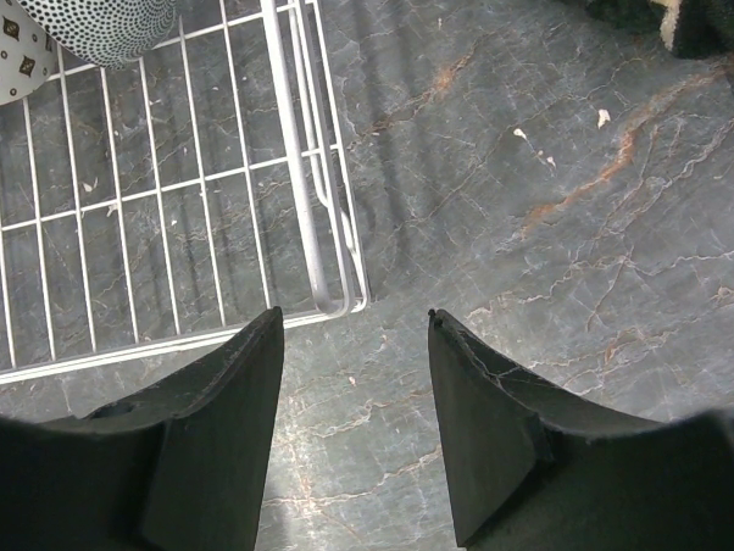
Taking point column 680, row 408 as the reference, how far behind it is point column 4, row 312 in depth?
0.063m

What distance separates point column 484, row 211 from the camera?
0.283m

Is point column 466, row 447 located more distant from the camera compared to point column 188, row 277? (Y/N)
N

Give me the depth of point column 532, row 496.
0.063m

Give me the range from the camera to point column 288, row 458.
0.293m

